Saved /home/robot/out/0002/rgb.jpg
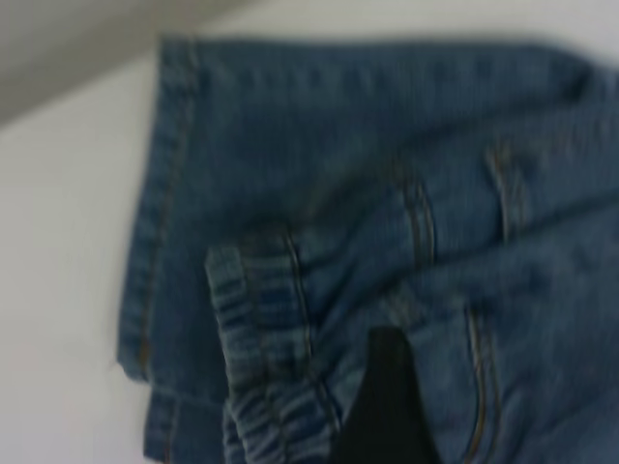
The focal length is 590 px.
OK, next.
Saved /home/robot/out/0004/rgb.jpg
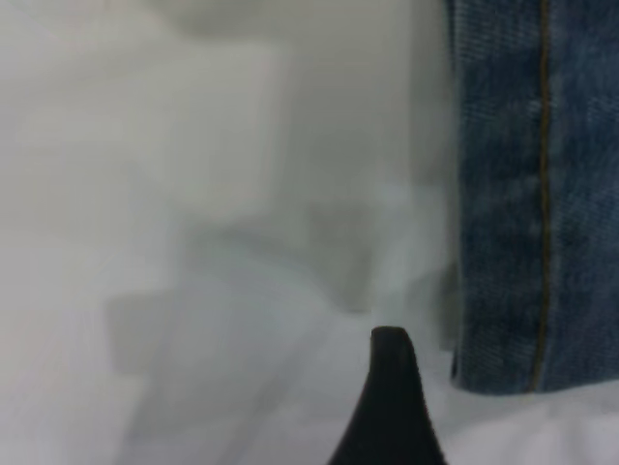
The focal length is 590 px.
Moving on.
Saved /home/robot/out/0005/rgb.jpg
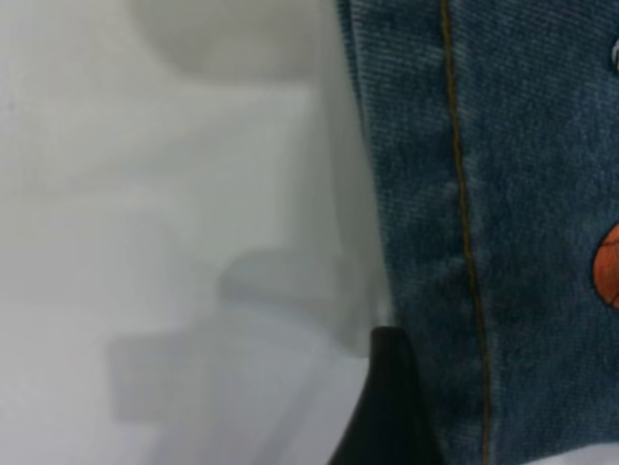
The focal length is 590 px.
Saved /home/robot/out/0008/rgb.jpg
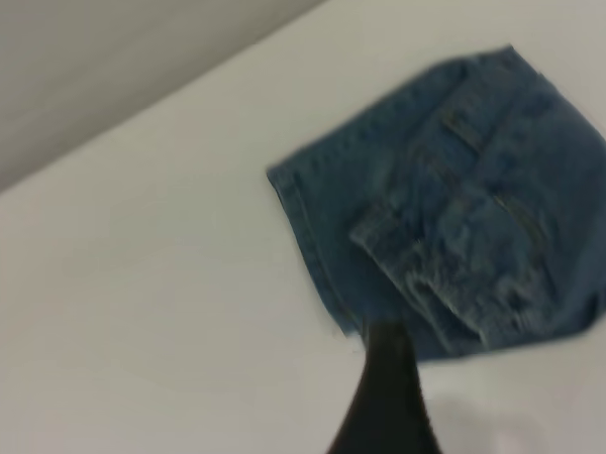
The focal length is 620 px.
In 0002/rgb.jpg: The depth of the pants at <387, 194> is 314 millimetres.
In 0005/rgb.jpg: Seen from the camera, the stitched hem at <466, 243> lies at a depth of 113 millimetres.
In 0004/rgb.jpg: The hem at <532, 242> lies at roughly 118 millimetres from the camera.
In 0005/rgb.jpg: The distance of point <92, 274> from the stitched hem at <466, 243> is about 77 millimetres.
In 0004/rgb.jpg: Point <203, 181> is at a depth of 126 millimetres.
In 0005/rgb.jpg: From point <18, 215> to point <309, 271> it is 60 millimetres.
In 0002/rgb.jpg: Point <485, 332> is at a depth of 315 millimetres.
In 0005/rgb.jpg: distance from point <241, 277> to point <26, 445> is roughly 64 millimetres
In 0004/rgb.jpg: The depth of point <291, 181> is 128 millimetres.
